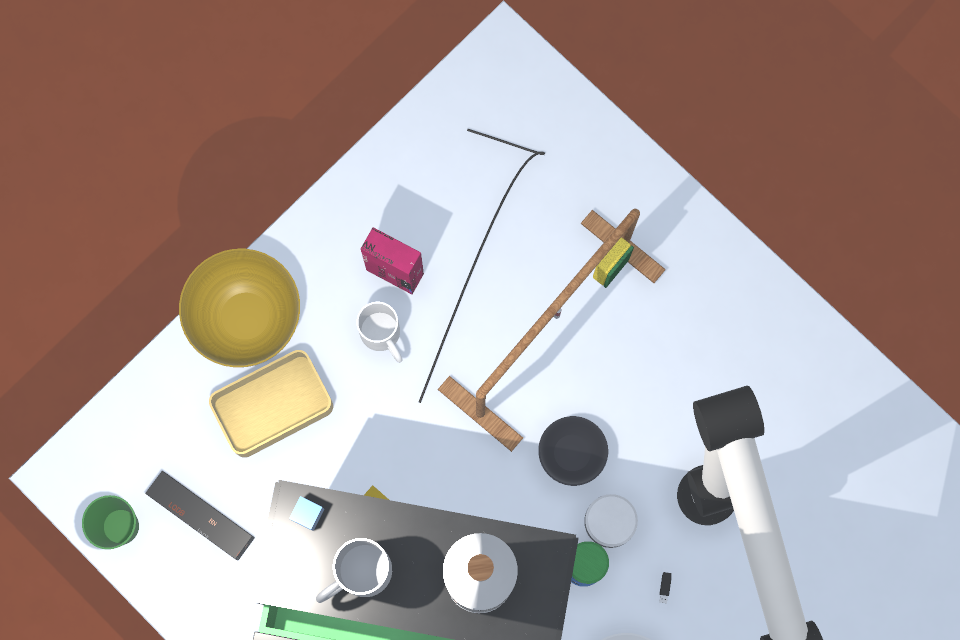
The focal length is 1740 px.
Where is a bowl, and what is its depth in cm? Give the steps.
Position in the image: (239, 308)
Opposite edges: (179, 308), (299, 308)
Span in the image = 299 - 179 = 120 px
True span ≈ 19.6 cm
Depth = focal length × true span / span in the image = 1740 × 19.6 / 120 = 284.2 cm
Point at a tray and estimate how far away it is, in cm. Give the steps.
Position in the image: (271, 403)
Opposite edges: (222, 429), (319, 378)
Span in the image = √((319 - 222)² + (429 - 378)²) = 110 px
True span ≈ 17.9 cm
Depth = focal length × true span / span in the image = 1740 × 17.9 / 110 = 283.1 cm
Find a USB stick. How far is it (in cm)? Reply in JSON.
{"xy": [665, 587], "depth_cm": 282.7}
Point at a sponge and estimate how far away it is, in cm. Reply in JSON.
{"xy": [613, 262], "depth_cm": 278.5}
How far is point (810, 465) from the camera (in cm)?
287.3
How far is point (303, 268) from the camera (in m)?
2.932
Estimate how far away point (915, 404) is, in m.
2.893
